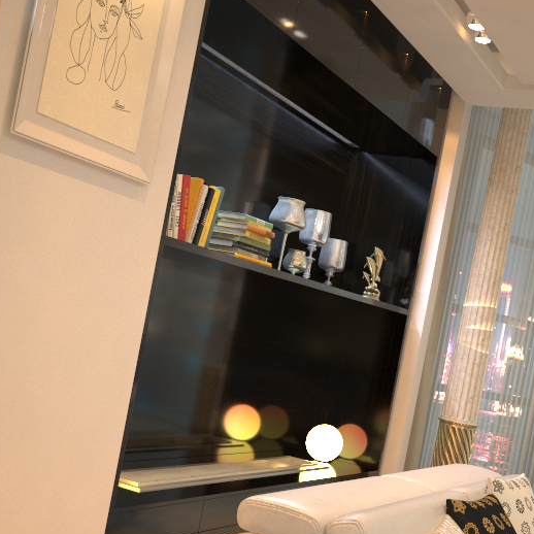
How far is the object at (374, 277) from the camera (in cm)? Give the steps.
Opposite edges: (376, 247), (369, 297)
Actual size ≈ 28.4 cm
Size in the image = √((376 - 369)² + (297 - 247)²) = 50 px
Focal length ≈ 910 px
Distance = focal length · actual size / size in the image = 910 · 28.4 / 50 = 516.9 cm
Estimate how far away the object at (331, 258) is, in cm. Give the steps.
Opposite edges: (337, 238), (328, 285)
Actual size ≈ 27.0 cm
Size in the image = √((337 - 328)² + (285 - 238)²) = 48 px
Distance = focal length · actual size / size in the image = 910 · 27.0 / 48 = 511.9 cm
